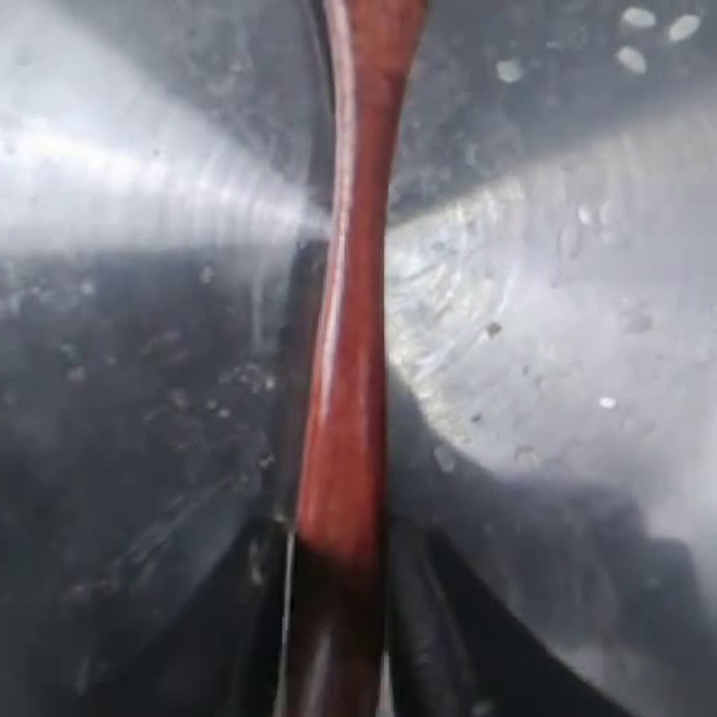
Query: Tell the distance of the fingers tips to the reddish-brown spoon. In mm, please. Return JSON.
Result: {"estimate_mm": 13}
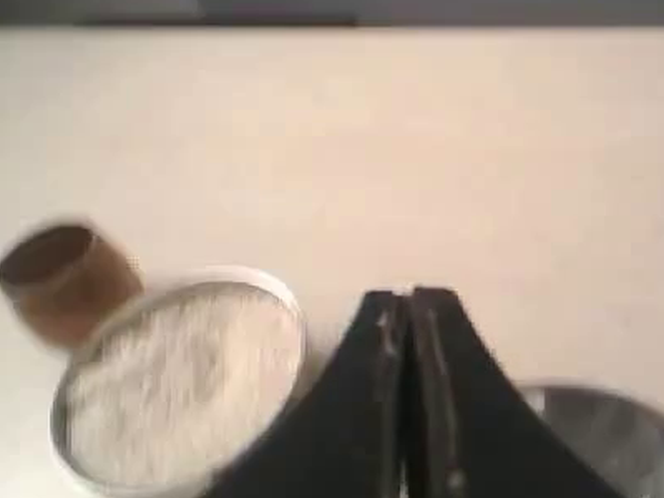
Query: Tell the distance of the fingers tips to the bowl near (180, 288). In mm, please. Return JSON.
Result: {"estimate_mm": 391}
